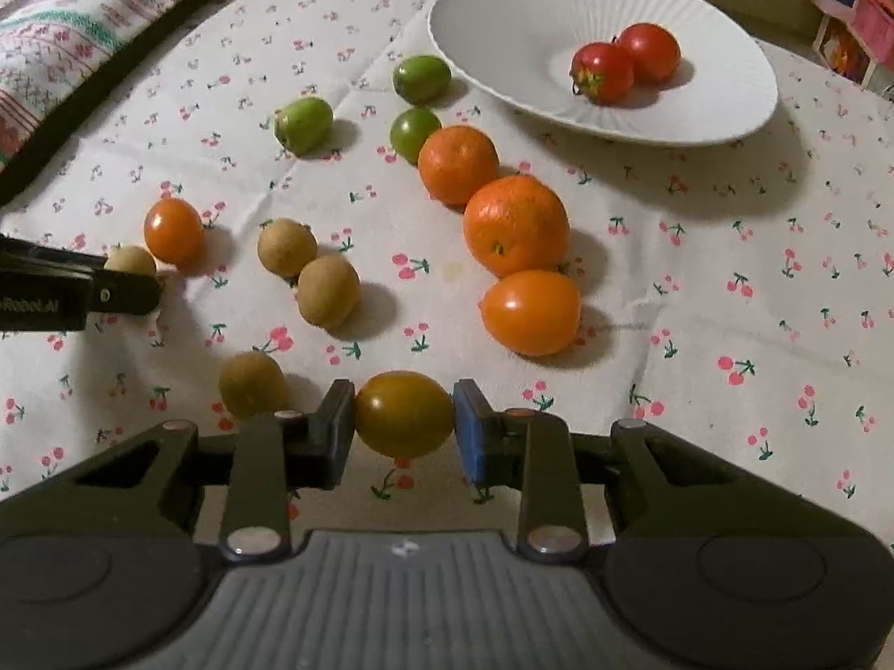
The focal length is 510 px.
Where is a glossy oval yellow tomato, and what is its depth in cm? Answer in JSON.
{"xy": [404, 413], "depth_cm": 12.9}
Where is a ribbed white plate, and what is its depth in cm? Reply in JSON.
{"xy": [511, 8], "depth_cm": 30.0}
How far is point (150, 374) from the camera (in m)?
0.201
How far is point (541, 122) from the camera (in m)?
0.267
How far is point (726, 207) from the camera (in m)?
0.228
